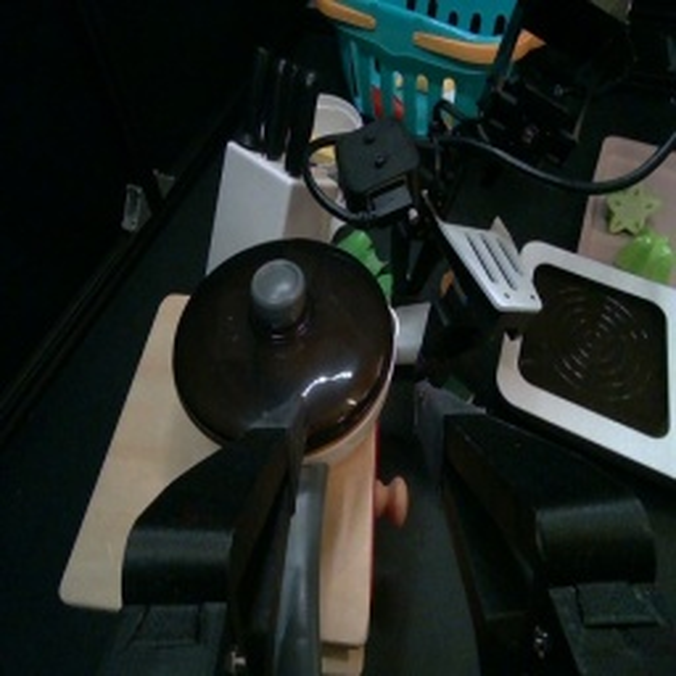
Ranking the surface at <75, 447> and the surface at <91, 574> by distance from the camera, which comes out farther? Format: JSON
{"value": "surface at <75, 447>"}
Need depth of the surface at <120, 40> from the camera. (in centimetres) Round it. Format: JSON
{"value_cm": 37}
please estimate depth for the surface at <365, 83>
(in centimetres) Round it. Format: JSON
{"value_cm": 49}
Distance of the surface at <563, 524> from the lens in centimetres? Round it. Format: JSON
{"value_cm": 7}
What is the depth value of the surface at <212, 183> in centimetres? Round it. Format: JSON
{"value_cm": 49}
